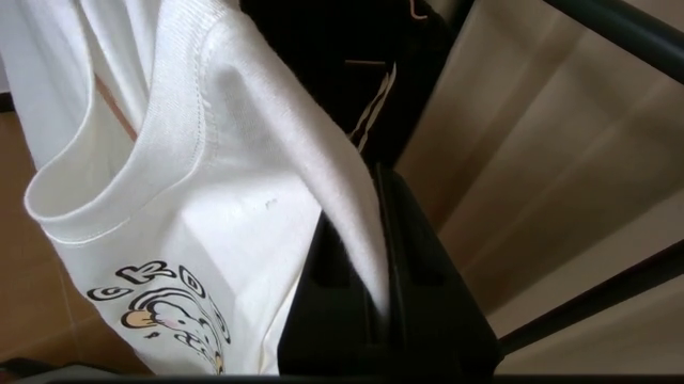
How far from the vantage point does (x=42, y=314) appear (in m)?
0.999

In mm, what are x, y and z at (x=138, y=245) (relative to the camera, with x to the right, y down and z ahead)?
(-103, 28, 177)

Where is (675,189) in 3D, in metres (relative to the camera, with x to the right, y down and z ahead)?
(0.362, -0.004, 0.361)

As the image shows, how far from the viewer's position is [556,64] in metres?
0.434

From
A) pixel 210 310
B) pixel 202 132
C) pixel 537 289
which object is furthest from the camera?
pixel 537 289

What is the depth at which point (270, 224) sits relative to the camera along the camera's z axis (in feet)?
0.473

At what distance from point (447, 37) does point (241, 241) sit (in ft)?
1.807

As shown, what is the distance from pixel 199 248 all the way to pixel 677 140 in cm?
46.6

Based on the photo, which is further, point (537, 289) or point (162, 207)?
point (537, 289)

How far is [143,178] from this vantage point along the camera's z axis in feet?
0.500

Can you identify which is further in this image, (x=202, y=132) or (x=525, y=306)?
(x=525, y=306)

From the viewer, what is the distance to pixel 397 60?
1.932 ft

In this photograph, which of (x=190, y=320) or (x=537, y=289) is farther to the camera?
(x=537, y=289)

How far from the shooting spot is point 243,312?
0.168 metres

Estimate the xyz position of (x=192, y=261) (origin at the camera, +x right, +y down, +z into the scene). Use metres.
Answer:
(-0.076, 0.036, 0.180)

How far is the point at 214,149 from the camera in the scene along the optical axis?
0.133m

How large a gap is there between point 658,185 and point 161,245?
49.0 centimetres

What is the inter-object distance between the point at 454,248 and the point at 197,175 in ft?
2.237

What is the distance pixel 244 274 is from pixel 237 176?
4.9cm

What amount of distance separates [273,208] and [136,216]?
0.075 meters

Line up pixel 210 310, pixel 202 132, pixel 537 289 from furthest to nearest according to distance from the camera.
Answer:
pixel 537 289, pixel 210 310, pixel 202 132

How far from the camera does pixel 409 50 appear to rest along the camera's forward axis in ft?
1.901

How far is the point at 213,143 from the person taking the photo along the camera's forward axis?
0.130m
